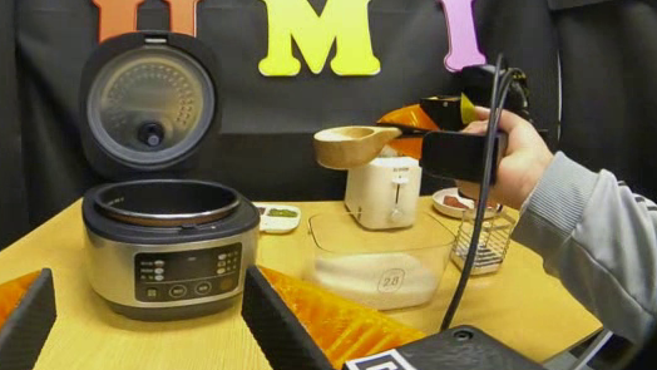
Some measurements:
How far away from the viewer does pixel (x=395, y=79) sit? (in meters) Its depth is about 1.127 meters.
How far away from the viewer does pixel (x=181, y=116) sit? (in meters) Its depth is about 0.549 meters.
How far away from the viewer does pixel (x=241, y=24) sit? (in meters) Its depth is about 0.975 meters.
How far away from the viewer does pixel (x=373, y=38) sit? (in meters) Its depth is about 1.091 meters.
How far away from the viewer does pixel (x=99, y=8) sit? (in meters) Its depth is about 0.837 meters.
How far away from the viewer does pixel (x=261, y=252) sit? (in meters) Its depth is about 0.708 meters.
